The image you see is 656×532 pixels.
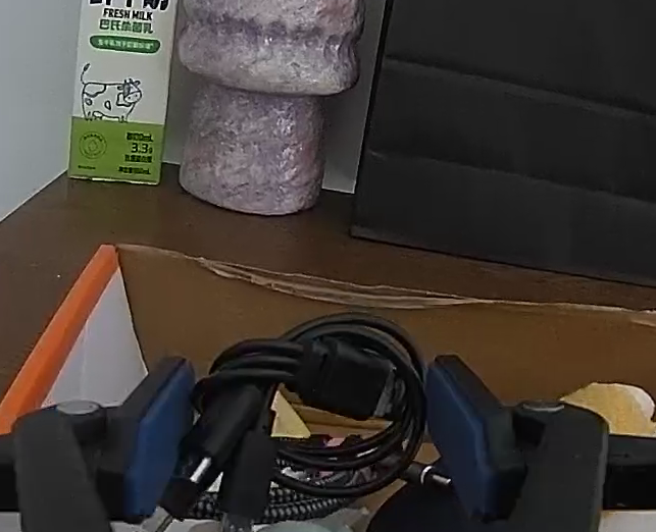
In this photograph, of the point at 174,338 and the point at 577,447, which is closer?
the point at 577,447

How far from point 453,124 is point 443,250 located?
0.299 feet

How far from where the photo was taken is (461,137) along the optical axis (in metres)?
0.514

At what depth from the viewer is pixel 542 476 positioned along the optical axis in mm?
87

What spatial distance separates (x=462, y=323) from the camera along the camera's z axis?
312 millimetres

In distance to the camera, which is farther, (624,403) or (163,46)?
(163,46)

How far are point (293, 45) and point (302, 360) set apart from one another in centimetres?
37.3

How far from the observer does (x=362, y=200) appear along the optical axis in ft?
1.751

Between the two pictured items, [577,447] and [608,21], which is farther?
[608,21]

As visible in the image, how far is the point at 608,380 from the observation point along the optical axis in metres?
0.327

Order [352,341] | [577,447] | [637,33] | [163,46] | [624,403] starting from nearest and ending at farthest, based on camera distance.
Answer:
1. [577,447]
2. [352,341]
3. [624,403]
4. [637,33]
5. [163,46]

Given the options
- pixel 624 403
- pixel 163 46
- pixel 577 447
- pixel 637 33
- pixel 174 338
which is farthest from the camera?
pixel 163 46

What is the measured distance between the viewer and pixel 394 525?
0.716ft

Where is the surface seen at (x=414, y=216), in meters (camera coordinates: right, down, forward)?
(0.061, -0.035, 0.536)

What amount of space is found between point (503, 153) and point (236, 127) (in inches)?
7.43

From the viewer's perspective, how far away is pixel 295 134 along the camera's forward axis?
54.0 cm

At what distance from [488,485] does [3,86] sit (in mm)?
655

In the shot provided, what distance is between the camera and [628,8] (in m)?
0.473

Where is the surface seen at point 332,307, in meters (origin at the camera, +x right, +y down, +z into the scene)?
(0.002, 0.017, 0.308)

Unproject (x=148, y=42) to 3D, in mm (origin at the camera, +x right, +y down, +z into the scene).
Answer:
(-130, -161, 525)

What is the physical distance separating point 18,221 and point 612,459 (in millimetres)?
447

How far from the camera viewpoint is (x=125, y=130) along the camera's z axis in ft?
1.802

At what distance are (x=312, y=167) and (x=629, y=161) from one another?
9.17 inches
